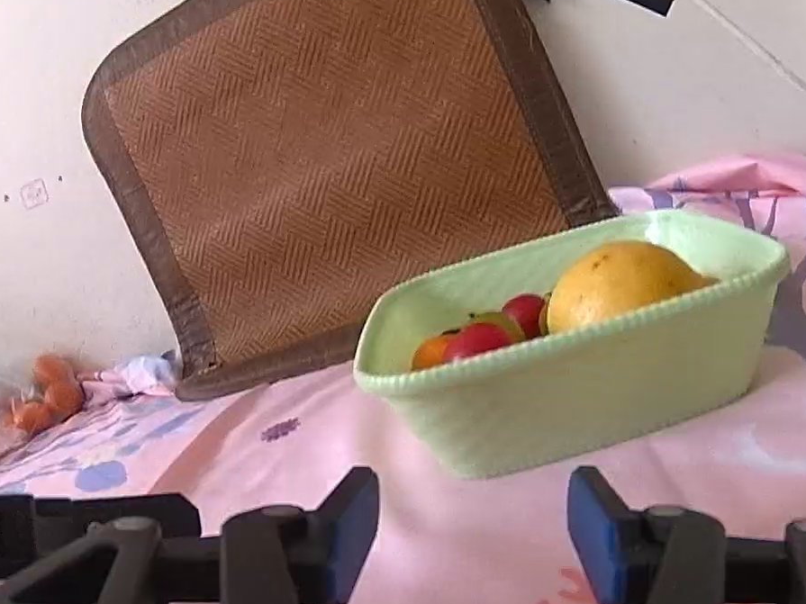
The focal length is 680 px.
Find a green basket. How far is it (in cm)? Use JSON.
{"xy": [553, 397], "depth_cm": 23.2}
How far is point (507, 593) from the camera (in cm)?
18.6
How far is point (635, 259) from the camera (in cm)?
24.1
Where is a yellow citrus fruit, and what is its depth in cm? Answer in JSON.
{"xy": [622, 275], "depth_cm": 23.8}
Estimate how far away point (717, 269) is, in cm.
30.3
